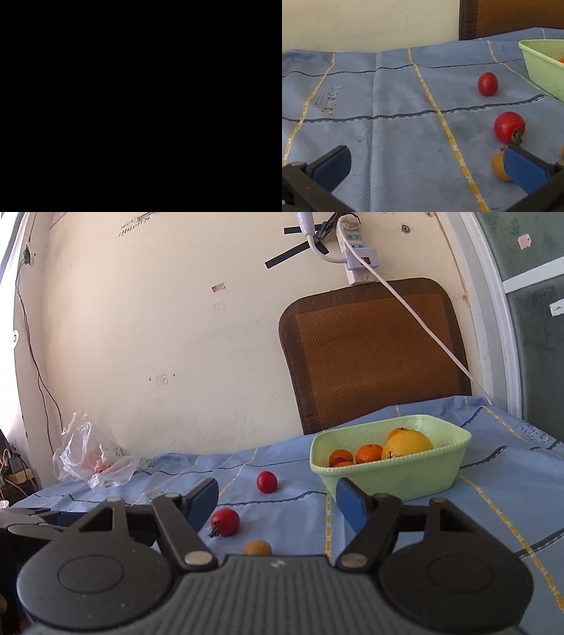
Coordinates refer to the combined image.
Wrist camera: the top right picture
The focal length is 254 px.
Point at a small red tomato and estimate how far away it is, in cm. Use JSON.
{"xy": [488, 84], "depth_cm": 31.2}
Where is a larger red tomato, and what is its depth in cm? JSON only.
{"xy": [509, 126], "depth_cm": 21.6}
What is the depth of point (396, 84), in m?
0.352
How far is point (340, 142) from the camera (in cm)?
22.7
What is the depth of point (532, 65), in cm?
34.2
